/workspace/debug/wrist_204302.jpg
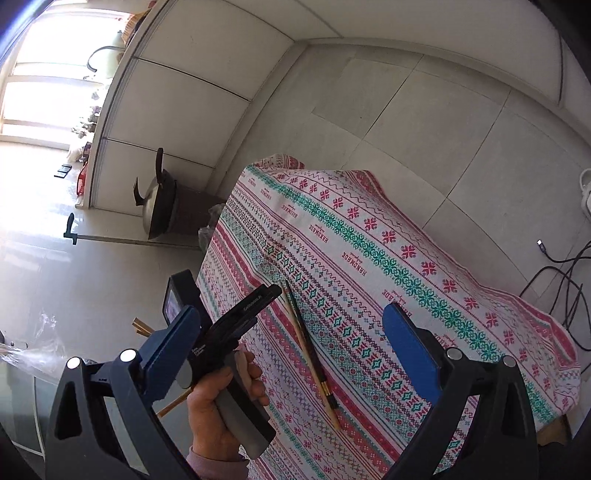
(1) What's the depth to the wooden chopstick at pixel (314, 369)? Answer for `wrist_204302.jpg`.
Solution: 26.2 cm from the camera.
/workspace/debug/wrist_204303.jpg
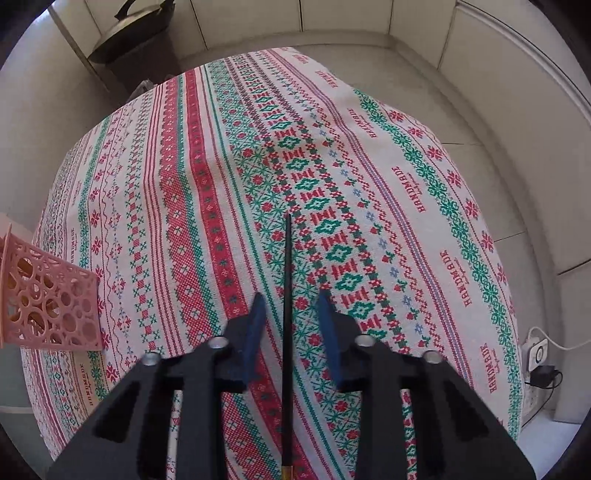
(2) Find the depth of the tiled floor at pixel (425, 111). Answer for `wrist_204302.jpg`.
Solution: It's 42.7 cm away.
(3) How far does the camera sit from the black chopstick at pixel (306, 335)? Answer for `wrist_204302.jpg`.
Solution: It's 28.7 cm away.
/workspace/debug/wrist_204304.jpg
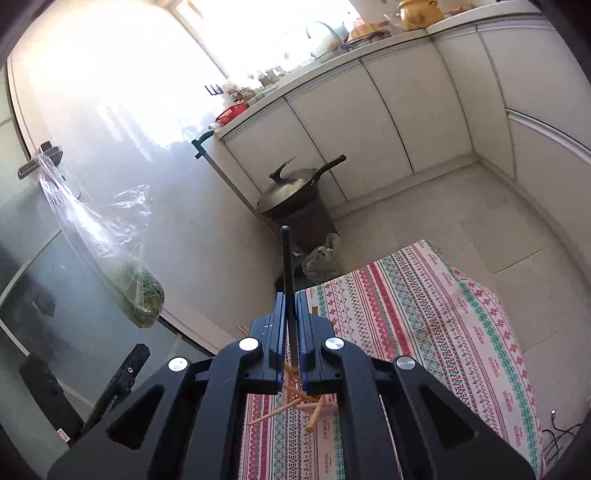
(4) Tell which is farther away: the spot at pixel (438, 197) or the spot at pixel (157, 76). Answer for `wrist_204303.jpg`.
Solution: That's the spot at pixel (157, 76).
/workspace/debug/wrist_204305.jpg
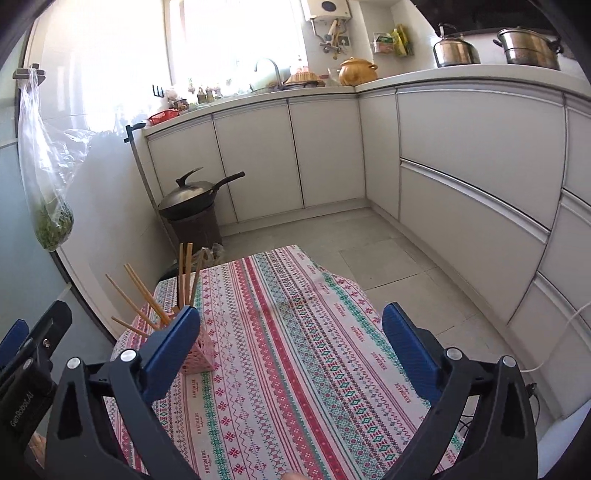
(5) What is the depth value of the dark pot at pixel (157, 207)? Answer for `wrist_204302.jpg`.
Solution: Roughly 79.6 cm.
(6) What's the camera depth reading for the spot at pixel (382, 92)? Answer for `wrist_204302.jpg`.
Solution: About 52.4 cm from the camera.
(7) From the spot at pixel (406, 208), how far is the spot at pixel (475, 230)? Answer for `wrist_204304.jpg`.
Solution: Roughly 38.8 cm in a straight line.
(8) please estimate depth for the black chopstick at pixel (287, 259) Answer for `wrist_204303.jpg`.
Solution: The camera is 13.0 cm from the black chopstick at pixel (287, 259).
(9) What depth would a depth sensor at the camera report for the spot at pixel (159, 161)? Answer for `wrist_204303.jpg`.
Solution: Estimated at 16.3 cm.
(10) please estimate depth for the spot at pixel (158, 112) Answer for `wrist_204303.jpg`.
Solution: 19.6 cm from the camera.
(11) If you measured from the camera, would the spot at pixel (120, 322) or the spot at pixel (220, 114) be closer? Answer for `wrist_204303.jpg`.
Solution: It looks like the spot at pixel (120, 322) is nearer.
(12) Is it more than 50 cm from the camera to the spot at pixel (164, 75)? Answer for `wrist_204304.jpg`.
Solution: yep
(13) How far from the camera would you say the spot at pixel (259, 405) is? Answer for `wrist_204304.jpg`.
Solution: The camera is 40.8 cm from the spot at pixel (259, 405).
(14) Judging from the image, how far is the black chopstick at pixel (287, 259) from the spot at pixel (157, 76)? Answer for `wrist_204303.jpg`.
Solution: About 80.5 cm, straight-line.
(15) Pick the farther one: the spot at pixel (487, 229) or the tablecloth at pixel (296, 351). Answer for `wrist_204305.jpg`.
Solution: It would be the spot at pixel (487, 229).
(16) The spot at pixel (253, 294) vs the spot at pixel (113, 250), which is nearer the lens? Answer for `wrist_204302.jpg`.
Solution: The spot at pixel (253, 294), I think.
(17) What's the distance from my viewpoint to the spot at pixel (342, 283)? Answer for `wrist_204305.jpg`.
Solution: It's 50.3 cm away.
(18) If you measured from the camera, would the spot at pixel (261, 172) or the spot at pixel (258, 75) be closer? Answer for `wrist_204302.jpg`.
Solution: the spot at pixel (261, 172)
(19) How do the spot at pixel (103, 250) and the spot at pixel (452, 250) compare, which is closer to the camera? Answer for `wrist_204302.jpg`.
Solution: The spot at pixel (452, 250) is the nearer one.
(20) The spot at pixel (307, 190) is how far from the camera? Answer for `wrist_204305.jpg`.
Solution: Looks like 128.4 cm.
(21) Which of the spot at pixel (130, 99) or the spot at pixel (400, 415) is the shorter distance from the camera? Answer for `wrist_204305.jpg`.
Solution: The spot at pixel (400, 415) is nearer.
